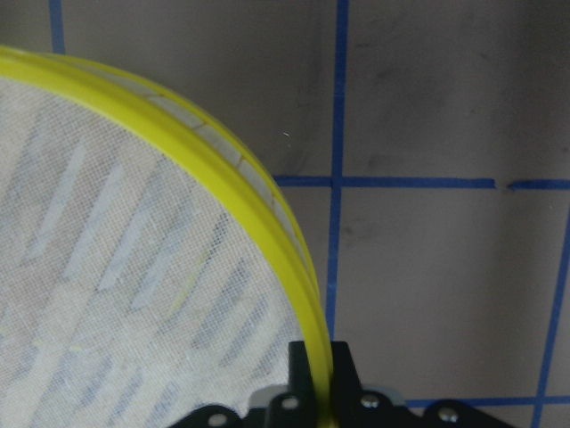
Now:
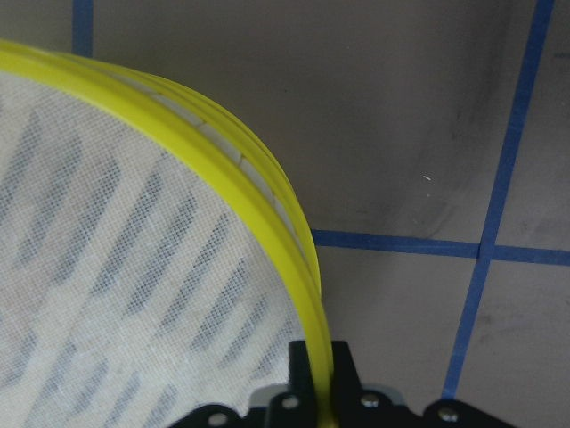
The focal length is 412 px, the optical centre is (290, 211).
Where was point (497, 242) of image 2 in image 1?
[343, 174]
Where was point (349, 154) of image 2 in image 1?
[232, 123]
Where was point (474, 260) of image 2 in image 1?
[329, 188]
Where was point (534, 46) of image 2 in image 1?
[341, 42]
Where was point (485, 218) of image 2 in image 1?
[331, 158]
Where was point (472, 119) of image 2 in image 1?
[309, 93]
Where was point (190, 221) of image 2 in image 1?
moved
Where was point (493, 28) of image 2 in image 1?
[311, 33]
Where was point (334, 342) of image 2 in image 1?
on the gripper
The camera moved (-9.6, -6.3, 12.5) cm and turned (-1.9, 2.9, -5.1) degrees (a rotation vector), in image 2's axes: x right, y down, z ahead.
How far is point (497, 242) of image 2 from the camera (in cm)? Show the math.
Match in image 1: (343, 174)
Lens distortion: small
Without the rotation = (343, 174) rotated by (1.9, -2.9, 5.1) degrees = (326, 164)
Parallax in x = 326 − 497 = -171 px
Pixels from centre = 326 − 290 = 36 px
Depth = (focal length × move right − pixels from centre × move ahead) ÷ parallax = (412 × (-9.6) − 36 × 12.5) ÷ (-171) = (-3955.2 − 450) ÷ (-171) = -4405.2 ÷ (-171) = 25.8 cm
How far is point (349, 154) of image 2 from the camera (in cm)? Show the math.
Match in image 1: (232, 123)
Lens distortion: small
Without the rotation = (232, 123) rotated by (1.9, -2.9, 5.1) degrees = (219, 102)
Parallax in x = 219 − 349 = -130 px
Pixels from centre = 219 − 290 = -71 px
Depth = (focal length × move right − pixels from centre × move ahead) ÷ parallax = (412 × (-9.6) − (-71) × 12.5) ÷ (-130) = (-3955.2 − (-887.5)) ÷ (-130) = -3067.7 ÷ (-130) = 23.6 cm
